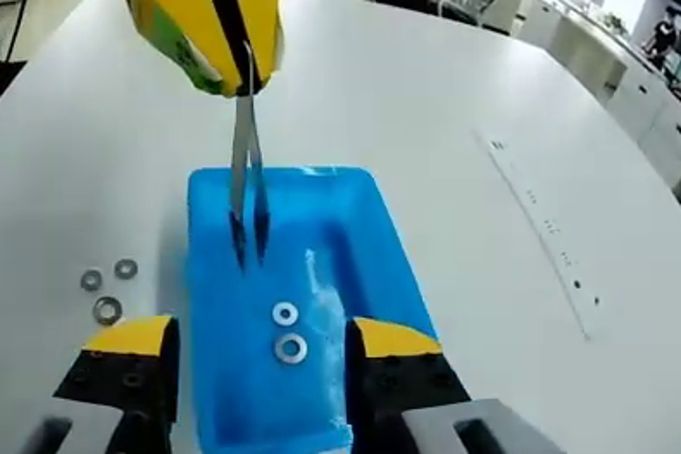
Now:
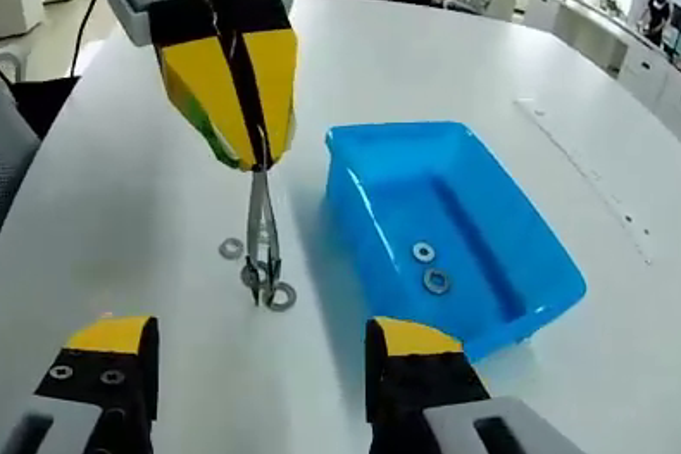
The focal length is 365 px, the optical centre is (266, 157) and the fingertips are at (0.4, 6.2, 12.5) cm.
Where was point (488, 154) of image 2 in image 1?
[383, 208]
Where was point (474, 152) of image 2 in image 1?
[371, 204]
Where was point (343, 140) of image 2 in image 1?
[206, 185]
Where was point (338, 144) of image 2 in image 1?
[197, 192]
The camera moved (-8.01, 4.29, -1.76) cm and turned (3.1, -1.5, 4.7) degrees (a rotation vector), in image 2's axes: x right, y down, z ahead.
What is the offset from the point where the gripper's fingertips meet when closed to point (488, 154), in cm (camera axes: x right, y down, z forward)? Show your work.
Match in image 1: (383, 208)
Lens distortion: too large to triangulate
Depth ≈ 23.1 cm
Right of the camera ≈ 16.2 cm
Down from the camera ≈ -0.2 cm
Offset = (right, down, depth) - fingertips = (16.2, -0.2, 23.1) - (0.4, 6.2, 12.5) = (15.8, -6.4, 10.6) cm
If I closed now, would that point be between the fingertips? no
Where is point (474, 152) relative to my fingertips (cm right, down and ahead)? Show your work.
Match in image 1: (371, 204)
Lens distortion: too large to triangulate
Depth ≈ 24.5 cm
Right of the camera ≈ 15.9 cm
Down from the camera ≈ -0.4 cm
Offset = (right, down, depth) - fingertips = (15.9, -0.4, 24.5) - (0.4, 6.2, 12.5) = (15.5, -6.6, 12.0) cm
If I closed now, would that point be between the fingertips? no
